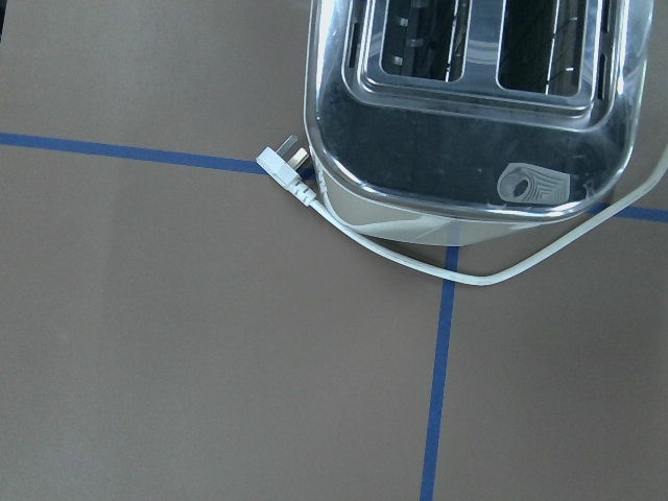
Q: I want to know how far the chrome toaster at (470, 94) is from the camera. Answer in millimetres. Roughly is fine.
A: Close to 218 mm.
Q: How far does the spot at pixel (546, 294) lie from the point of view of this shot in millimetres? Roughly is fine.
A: That's 404 mm.
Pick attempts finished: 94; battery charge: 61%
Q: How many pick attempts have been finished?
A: 94 pick attempts
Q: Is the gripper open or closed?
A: Can't tell, its jaws aren't clearly in view
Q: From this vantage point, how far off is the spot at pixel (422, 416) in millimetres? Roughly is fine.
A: Approximately 393 mm.
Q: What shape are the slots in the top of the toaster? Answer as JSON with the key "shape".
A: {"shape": "rectangular"}
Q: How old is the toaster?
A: The photo can't show how old the toaster is.
